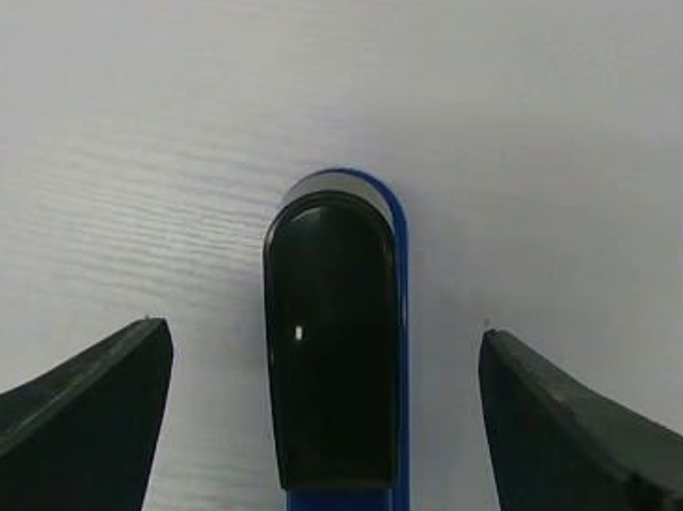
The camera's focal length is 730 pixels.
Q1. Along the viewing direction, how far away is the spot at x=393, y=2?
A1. 0.202 m

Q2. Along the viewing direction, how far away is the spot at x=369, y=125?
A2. 0.203 m

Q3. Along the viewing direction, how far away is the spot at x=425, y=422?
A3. 0.205 m

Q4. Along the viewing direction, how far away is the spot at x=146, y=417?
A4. 0.134 m

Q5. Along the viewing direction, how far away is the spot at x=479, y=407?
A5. 0.205 m

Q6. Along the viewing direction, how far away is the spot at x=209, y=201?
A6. 0.205 m

